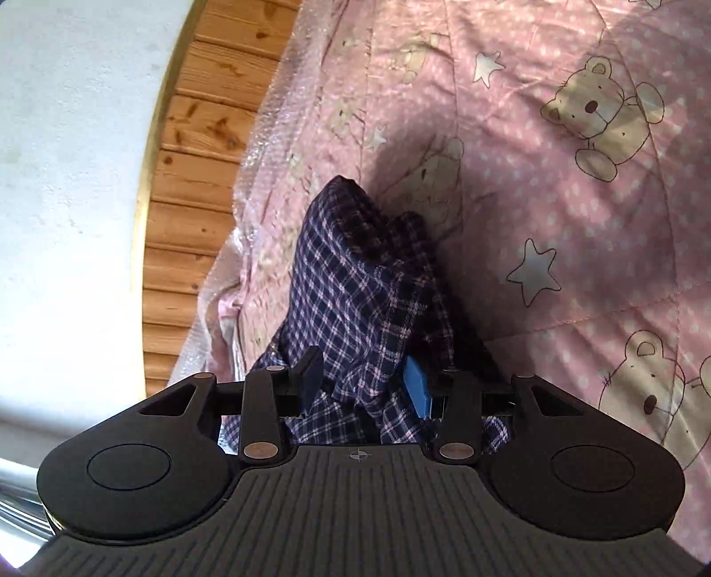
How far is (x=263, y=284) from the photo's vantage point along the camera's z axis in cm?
51.2

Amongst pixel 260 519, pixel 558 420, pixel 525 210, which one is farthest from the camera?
pixel 525 210

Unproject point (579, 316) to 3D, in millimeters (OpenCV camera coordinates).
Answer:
(88, 10, 115)

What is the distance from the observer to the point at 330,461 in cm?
5.6

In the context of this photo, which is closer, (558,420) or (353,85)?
(558,420)

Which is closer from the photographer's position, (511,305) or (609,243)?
(609,243)

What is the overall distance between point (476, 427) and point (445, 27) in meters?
0.296

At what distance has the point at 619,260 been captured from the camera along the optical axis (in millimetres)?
100

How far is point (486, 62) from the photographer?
17.4cm

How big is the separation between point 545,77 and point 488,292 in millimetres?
126

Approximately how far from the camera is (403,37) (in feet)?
0.867

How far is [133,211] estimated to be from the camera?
43.1 cm

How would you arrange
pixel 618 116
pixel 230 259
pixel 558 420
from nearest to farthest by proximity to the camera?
pixel 558 420, pixel 618 116, pixel 230 259

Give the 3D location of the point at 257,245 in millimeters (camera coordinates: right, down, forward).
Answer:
(-168, -72, 503)

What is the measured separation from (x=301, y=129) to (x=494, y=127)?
330 millimetres

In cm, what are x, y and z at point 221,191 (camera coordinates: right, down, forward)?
(-22.1, -15.4, 46.6)

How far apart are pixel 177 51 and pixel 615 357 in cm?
55.9

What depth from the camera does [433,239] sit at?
0.645 ft

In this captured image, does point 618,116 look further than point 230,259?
No

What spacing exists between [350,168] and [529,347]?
0.822 ft

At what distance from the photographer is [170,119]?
14.69 inches

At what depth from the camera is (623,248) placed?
98mm

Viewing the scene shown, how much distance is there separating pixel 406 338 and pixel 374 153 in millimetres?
200
